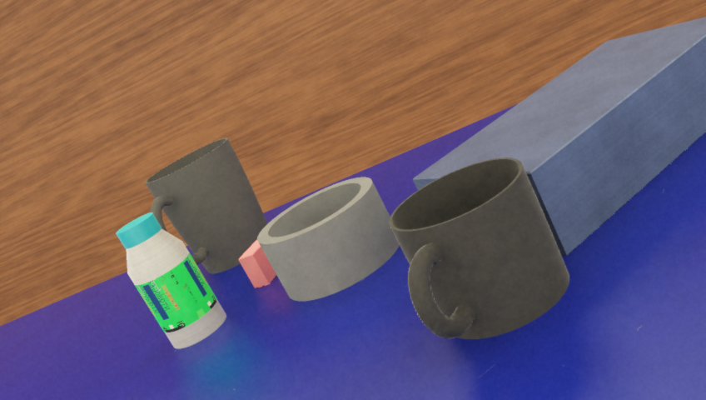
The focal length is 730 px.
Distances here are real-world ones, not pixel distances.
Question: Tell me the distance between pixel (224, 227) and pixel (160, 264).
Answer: 14.3 centimetres.

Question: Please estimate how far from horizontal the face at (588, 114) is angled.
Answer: 0 deg.

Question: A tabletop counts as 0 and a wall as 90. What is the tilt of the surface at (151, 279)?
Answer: 89 deg.

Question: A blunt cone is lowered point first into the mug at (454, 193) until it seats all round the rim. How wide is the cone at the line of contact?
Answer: 6.9 centimetres.

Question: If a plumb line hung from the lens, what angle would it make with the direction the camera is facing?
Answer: 75 deg.

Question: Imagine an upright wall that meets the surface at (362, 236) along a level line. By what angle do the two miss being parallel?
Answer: 0 deg.

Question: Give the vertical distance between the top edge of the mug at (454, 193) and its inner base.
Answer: 6.0 centimetres.

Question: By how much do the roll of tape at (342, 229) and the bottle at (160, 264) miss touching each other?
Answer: 5.4 centimetres.

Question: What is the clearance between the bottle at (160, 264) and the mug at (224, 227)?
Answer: 7.1 centimetres.

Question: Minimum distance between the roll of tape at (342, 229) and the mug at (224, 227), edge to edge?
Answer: 10.9 centimetres.

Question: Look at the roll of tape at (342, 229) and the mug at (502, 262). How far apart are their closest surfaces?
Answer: 10.0 centimetres.

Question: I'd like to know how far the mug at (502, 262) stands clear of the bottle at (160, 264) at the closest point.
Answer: 21.2 centimetres.

